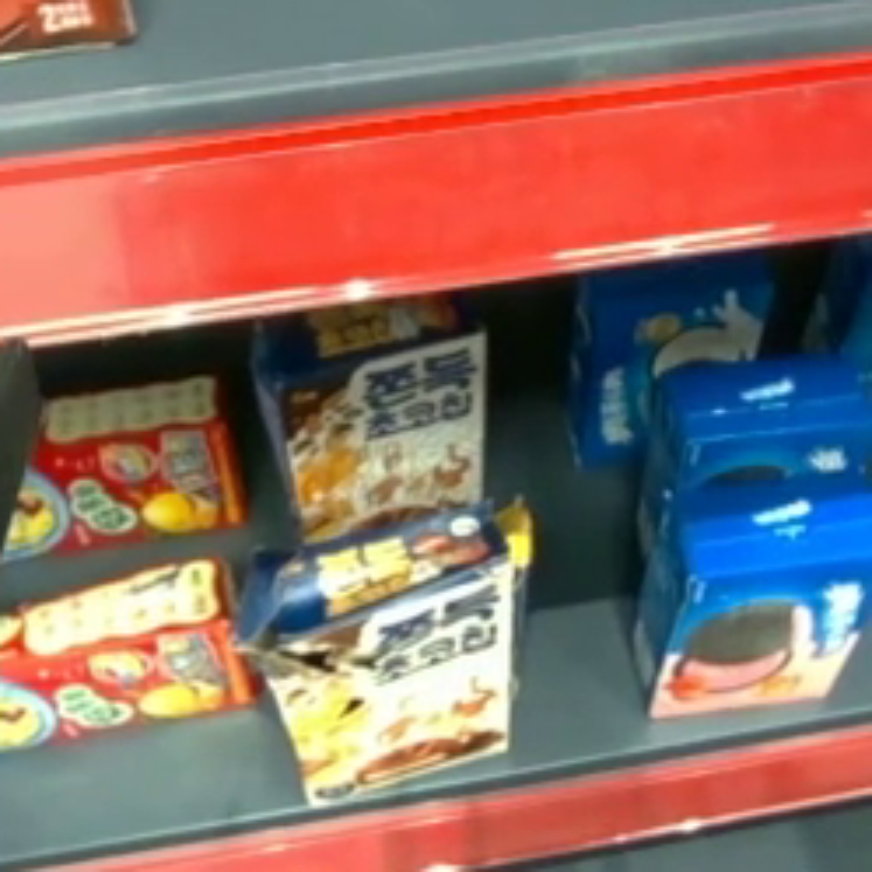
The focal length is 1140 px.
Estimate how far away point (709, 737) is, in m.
0.541
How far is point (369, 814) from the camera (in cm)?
53.3
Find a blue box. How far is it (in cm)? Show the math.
Position in the image: (663, 313)
Edge pixels: (571, 373), (758, 347)
Size in pixels = √((758 - 571)² + (373 - 347)²) = 189 px
True size ≈ 9.8 cm
Distance from the camera = focal length × true size / size in pixels = 1140 × 9.8 / 189 = 59.1 cm
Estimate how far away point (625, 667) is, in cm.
56.9
